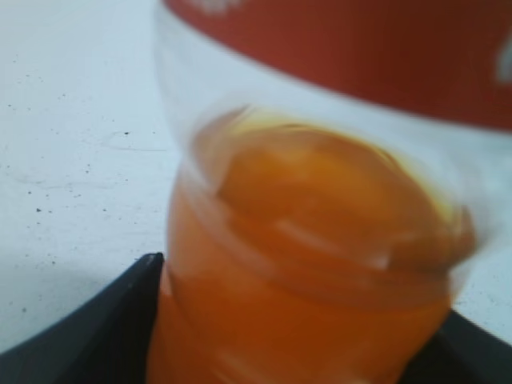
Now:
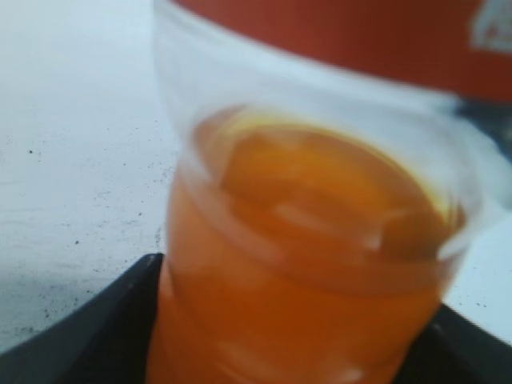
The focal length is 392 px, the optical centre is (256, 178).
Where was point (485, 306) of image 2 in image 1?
out of view
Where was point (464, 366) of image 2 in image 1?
on the gripper
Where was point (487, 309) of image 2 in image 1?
out of view
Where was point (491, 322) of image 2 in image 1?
out of view
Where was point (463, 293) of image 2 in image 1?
out of view
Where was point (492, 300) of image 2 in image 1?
out of view
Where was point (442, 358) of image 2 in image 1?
on the gripper
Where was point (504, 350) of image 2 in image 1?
on the gripper
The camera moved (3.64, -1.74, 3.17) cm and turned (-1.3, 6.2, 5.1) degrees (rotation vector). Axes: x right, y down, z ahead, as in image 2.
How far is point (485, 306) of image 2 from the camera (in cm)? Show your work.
Same point in image 1: out of view, so can't triangulate
Depth by eye ≈ 17.8 cm
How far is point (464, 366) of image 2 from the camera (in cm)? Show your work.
Same point in image 1: it moves with the camera, so can't triangulate
Depth by eye ≈ 7.0 cm
